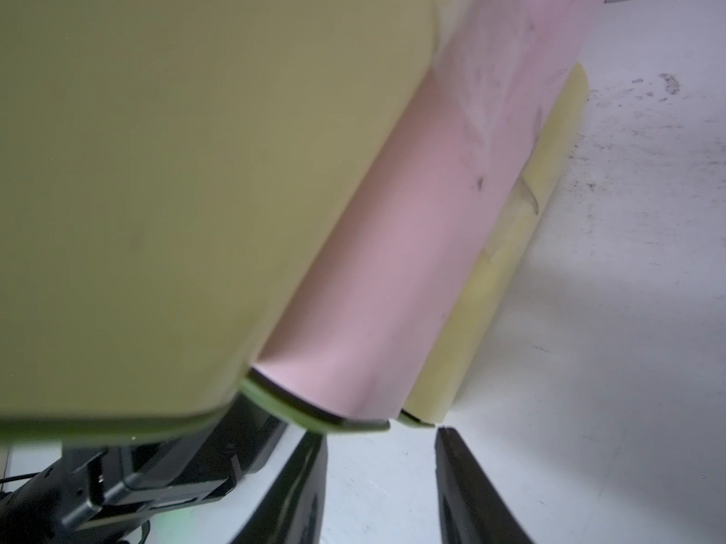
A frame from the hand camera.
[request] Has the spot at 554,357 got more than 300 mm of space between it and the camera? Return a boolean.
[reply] False
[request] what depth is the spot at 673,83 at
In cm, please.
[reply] ~20.5 cm
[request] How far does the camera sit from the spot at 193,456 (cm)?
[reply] ~17.0 cm
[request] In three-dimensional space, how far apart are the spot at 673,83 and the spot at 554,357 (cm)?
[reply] ~20.3 cm
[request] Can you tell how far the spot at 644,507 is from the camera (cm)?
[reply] ~13.5 cm
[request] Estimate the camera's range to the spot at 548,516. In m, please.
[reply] ~0.146 m
